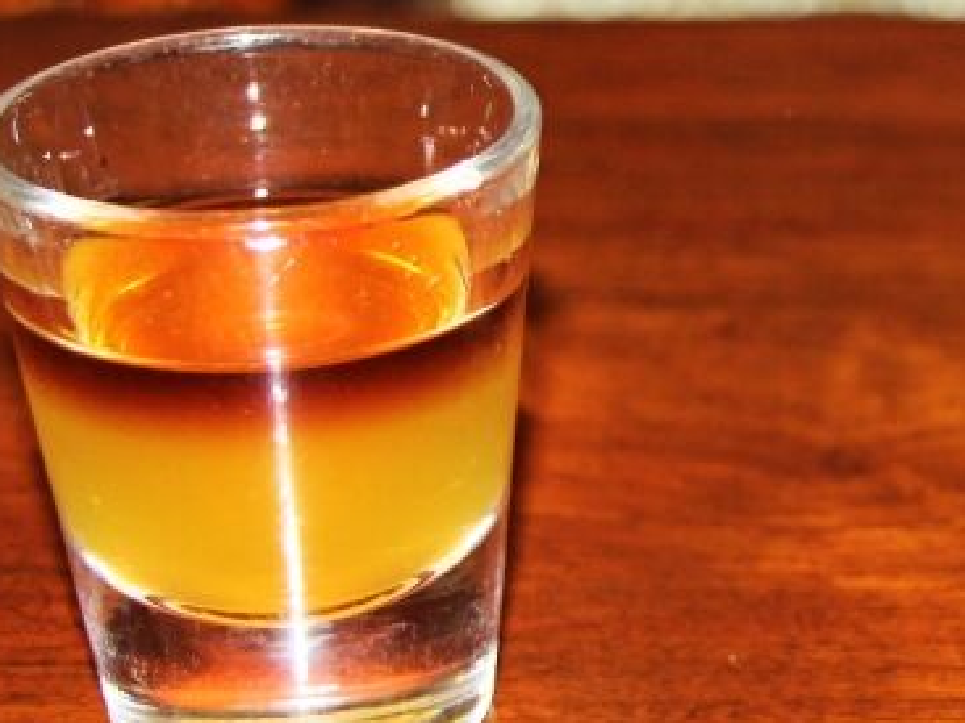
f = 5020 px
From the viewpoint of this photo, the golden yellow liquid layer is 41.5 centimeters away.
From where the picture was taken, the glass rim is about 41.3 centimeters away.
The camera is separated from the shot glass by 41.4 centimeters.
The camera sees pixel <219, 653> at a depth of 42.1 centimeters.
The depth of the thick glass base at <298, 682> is 42.1 centimeters.
